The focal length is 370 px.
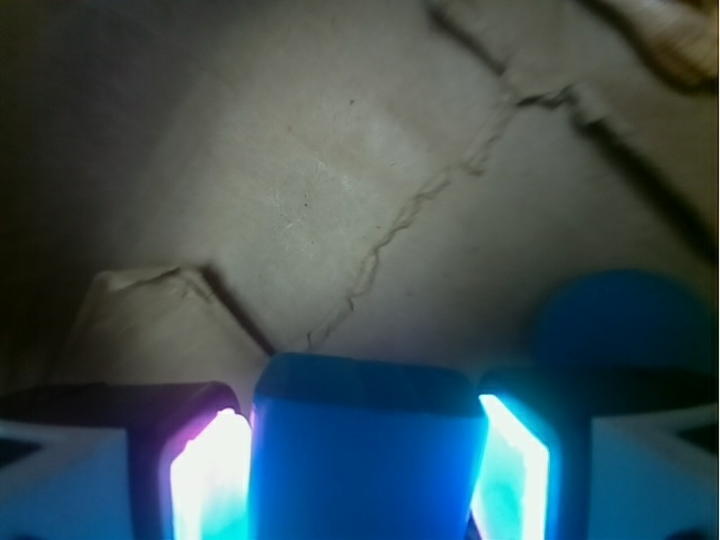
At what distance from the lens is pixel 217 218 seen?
4.28 inches

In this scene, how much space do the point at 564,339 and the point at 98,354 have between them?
14.0 cm

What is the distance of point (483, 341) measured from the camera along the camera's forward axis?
0.338ft

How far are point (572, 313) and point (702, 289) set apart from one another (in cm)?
3.9

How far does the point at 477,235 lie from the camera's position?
0.101m

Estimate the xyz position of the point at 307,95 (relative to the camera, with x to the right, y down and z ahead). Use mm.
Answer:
(-10, -51, 103)

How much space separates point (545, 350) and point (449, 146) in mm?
62

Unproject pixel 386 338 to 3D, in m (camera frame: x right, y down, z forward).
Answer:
(0.013, 0.018, 0.106)

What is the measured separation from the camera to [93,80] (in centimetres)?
9.3

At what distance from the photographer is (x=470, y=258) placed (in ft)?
0.334

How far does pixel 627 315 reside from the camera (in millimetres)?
96

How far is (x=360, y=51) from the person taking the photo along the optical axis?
3.93 inches

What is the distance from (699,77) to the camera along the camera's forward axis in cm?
8.0

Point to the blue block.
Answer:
[361,451]

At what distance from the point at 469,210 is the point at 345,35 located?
5.9 centimetres
